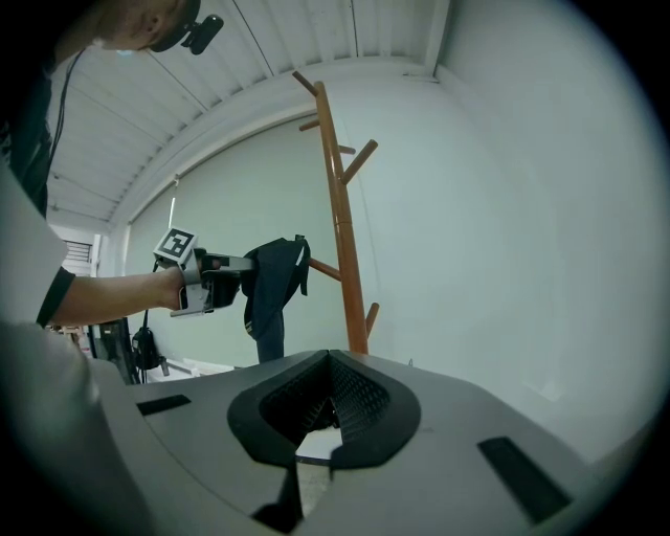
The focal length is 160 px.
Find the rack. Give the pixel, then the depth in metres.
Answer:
(341, 216), 0.263 metres

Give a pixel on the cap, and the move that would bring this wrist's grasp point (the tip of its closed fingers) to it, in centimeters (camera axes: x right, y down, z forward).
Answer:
[271, 281], offset (-11.1, -3.0, 17.7)

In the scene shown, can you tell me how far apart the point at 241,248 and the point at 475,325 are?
141.5 centimetres

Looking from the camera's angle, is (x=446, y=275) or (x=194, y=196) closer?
(x=446, y=275)

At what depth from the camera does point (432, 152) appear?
629 mm

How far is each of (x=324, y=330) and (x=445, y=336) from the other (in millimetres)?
654

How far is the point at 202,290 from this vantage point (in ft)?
0.756

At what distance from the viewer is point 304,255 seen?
1.038 feet

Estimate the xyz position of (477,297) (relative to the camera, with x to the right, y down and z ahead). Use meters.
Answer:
(0.648, 0.132, 0.568)

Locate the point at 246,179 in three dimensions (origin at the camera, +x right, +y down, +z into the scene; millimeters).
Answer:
(-662, -670, 1005)

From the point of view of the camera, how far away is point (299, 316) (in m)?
0.942

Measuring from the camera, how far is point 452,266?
595mm

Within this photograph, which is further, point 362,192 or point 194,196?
point 194,196

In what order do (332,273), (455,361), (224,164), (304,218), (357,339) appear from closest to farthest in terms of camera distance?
(357,339) < (332,273) < (455,361) < (304,218) < (224,164)

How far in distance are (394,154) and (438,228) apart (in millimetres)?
426

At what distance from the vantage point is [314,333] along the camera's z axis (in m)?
0.930

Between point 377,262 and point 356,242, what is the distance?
0.398 ft

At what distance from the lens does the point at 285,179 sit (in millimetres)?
957

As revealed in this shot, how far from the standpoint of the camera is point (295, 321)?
94.5cm
